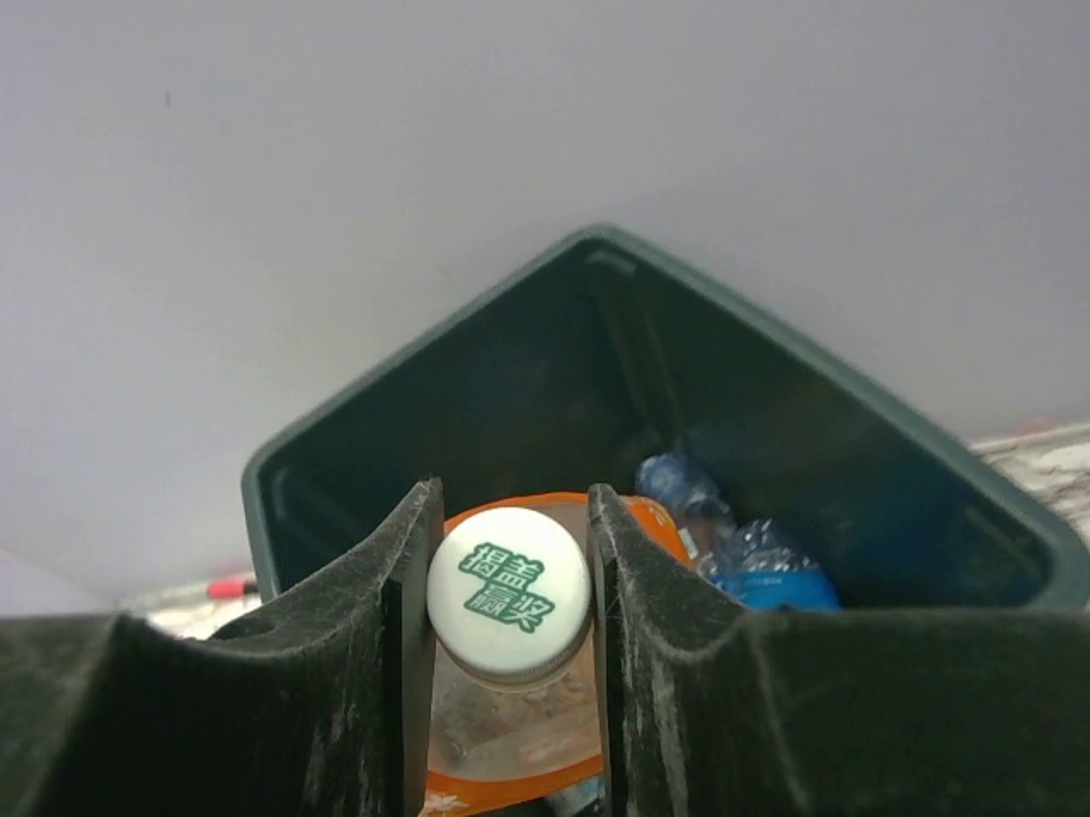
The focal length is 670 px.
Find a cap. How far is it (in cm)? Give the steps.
Location: (508, 577)
Edge pixels: (509, 508), (509, 685)
Apparent span = 685 - 508 = 177 px
Actual span ~ 3.2 cm
Depth = focal length * actual span / apparent span = 670 * 3.2 / 177 = 12.1 cm
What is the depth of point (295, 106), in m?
0.382
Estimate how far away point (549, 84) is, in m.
0.373
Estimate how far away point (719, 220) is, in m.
0.438
